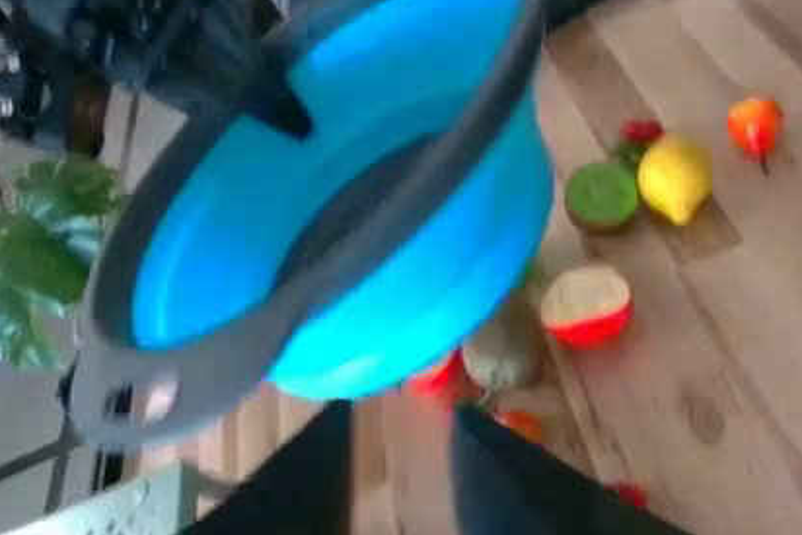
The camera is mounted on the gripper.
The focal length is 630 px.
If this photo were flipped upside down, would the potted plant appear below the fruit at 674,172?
No.
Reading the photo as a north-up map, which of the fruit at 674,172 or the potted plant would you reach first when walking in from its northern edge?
The fruit.
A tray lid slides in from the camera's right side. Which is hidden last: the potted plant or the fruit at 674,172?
The potted plant.
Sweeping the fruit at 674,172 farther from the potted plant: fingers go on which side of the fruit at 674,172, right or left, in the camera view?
Left.
